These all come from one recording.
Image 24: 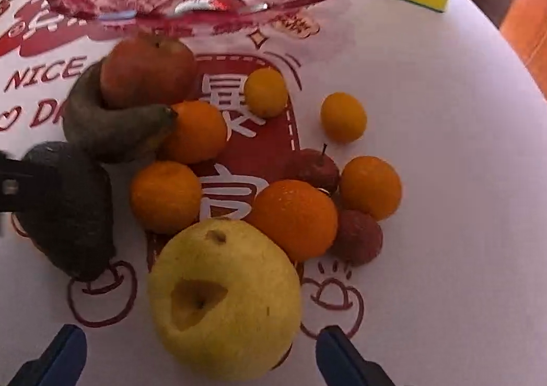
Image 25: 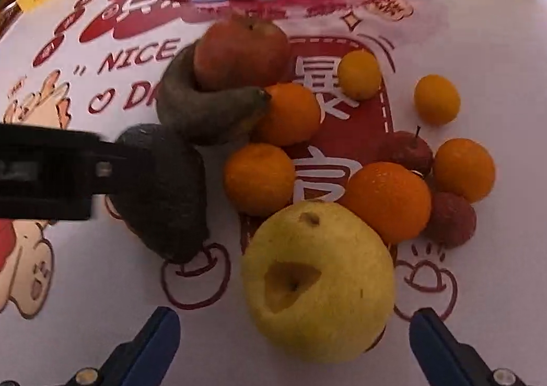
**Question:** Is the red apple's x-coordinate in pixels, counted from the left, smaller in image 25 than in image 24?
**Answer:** No.

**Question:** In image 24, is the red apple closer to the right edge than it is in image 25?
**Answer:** No.

